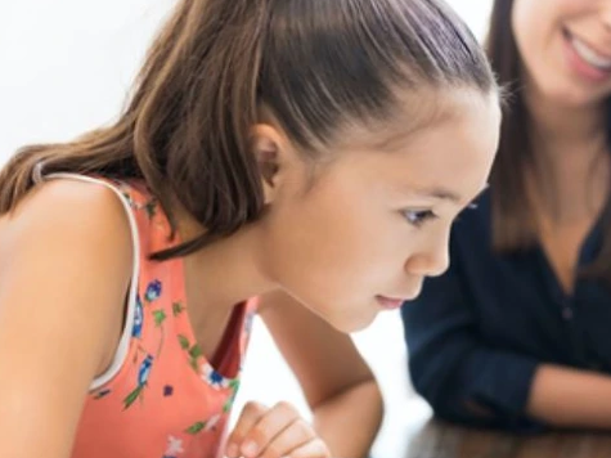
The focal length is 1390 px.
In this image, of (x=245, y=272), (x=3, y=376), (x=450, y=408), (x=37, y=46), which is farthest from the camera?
(x=37, y=46)

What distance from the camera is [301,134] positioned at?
3.20 feet

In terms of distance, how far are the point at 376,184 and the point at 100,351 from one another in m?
0.22

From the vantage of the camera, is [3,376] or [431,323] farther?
[431,323]

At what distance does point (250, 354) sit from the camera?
235 centimetres

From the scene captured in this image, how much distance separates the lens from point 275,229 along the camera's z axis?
40.5 inches

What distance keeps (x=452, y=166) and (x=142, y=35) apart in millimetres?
1621

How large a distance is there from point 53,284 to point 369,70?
10.3 inches

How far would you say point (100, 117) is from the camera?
2.48 m

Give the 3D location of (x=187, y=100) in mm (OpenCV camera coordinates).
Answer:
(-83, -91, 994)

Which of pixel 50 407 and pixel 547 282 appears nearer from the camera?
pixel 50 407

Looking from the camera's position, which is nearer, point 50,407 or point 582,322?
point 50,407

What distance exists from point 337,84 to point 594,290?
57 cm

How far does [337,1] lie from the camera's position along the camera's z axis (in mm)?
973

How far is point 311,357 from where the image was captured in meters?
1.31

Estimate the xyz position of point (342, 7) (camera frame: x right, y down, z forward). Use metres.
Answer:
(0.03, -0.15, 0.97)

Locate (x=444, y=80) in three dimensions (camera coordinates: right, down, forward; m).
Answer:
(0.10, -0.11, 0.98)

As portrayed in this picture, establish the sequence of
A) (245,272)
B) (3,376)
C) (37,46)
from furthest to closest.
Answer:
(37,46) → (245,272) → (3,376)

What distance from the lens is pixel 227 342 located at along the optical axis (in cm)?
117

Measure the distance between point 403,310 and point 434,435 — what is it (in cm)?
18

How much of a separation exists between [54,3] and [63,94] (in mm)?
159

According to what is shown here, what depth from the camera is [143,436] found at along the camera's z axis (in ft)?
3.42

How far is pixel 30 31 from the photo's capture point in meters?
2.49
